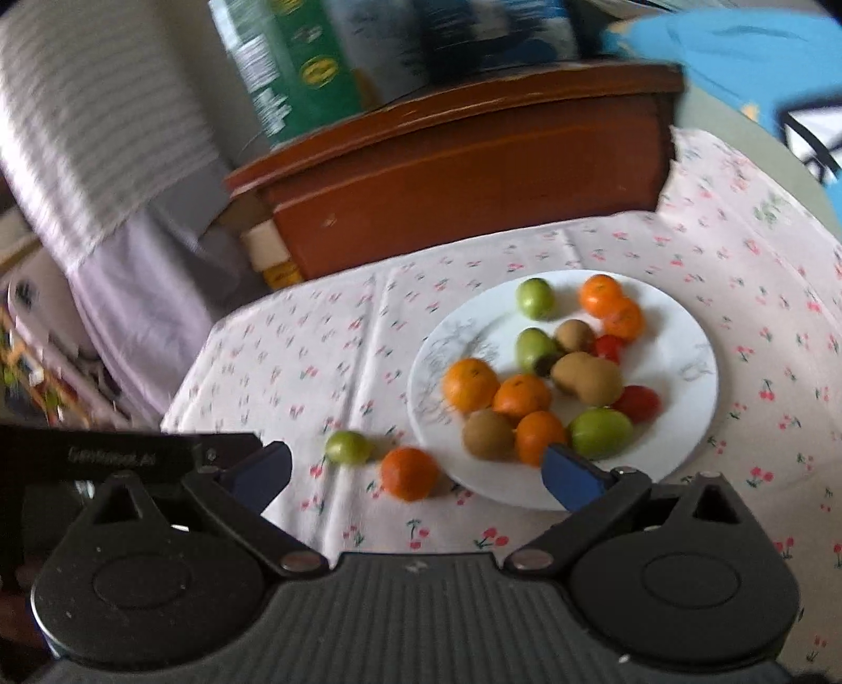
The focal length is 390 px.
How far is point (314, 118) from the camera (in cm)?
32.3
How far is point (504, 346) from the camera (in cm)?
28.1
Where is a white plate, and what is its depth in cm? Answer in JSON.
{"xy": [684, 326], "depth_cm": 22.3}
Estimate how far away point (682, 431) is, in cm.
17.4
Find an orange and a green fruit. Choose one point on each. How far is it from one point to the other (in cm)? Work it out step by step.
Orange: pixel (410, 473), depth ~ 20.6 cm
Green fruit: pixel (348, 447), depth ~ 23.8 cm
Difference across the image ~ 3.9 cm
Depth difference = 23.8 - 20.6 = 3.2 cm
Straight-line distance = sqrt(difference across the image**2 + depth difference**2) = sqrt(3.9**2 + 3.2**2) = 5.0 cm
